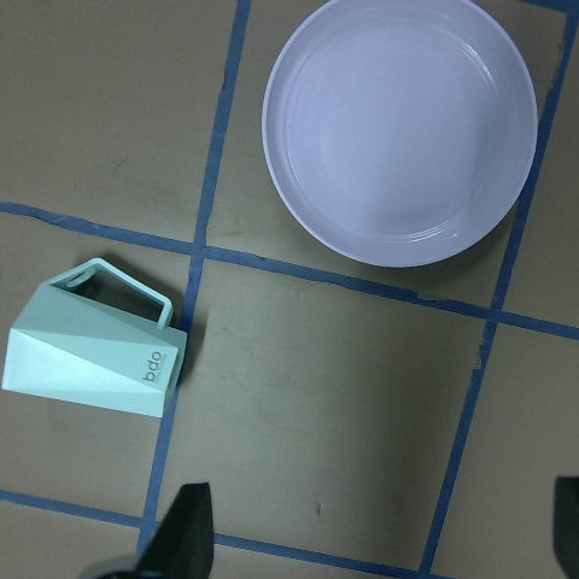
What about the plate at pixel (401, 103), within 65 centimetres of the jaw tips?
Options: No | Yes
Yes
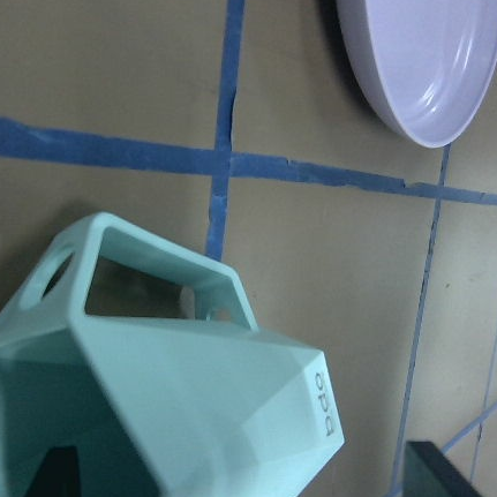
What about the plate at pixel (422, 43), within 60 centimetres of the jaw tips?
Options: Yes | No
Yes
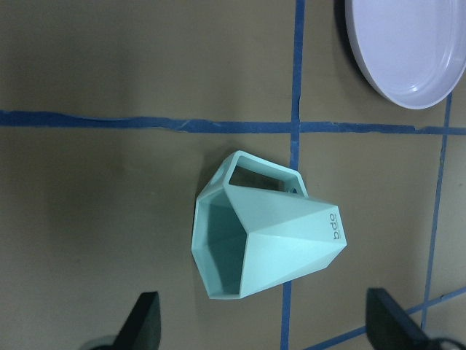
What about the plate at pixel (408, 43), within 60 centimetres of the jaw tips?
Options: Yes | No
Yes
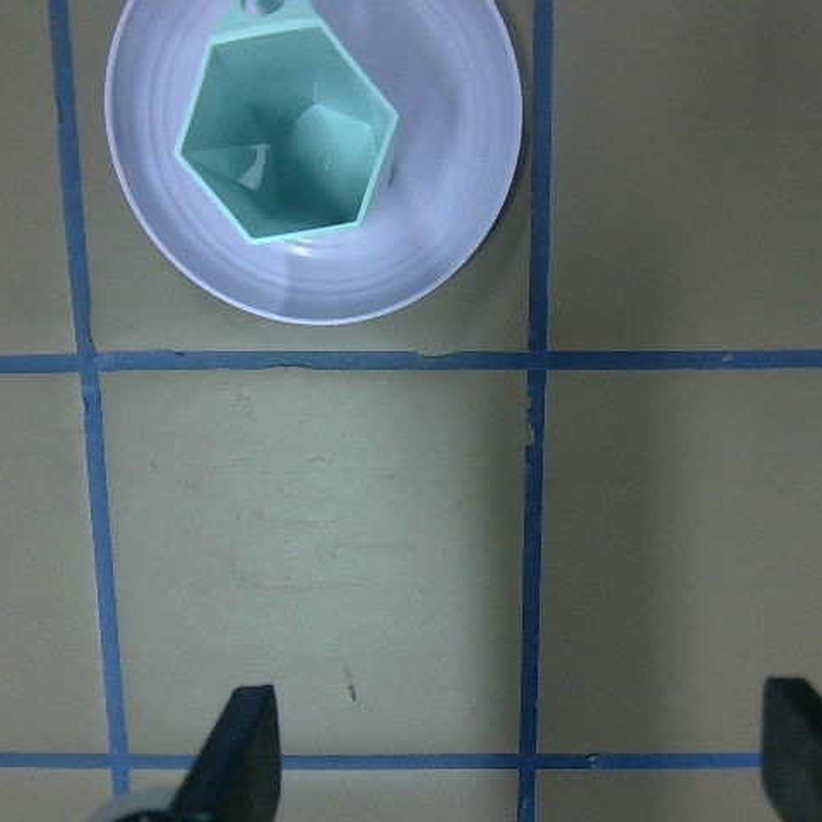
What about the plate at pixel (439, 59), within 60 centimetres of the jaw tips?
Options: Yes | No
Yes
